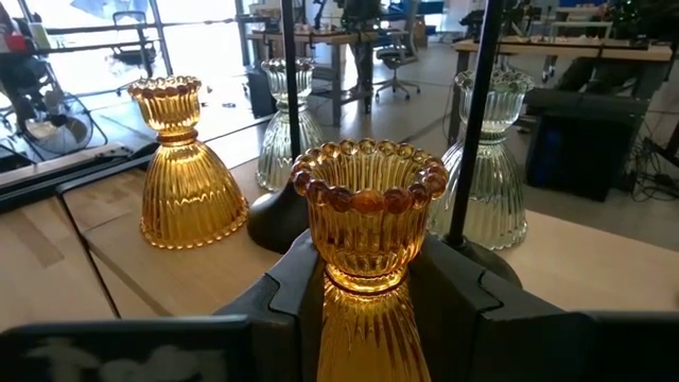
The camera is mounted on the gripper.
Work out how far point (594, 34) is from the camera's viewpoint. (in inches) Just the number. 86
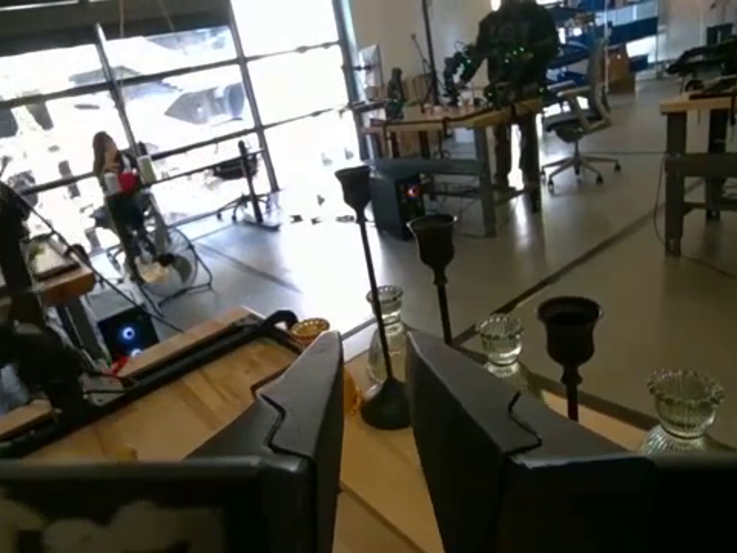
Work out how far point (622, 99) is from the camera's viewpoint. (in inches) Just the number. 198
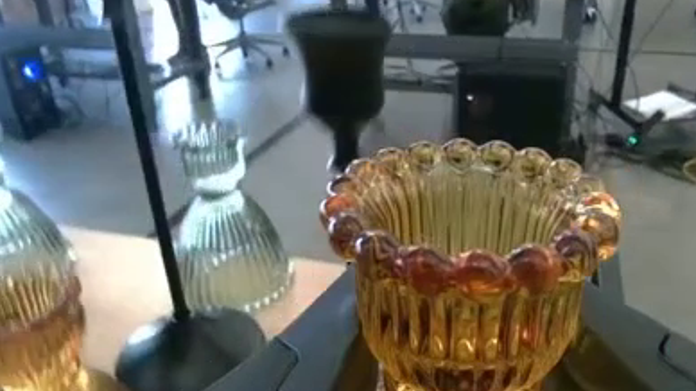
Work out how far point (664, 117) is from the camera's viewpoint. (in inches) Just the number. 108
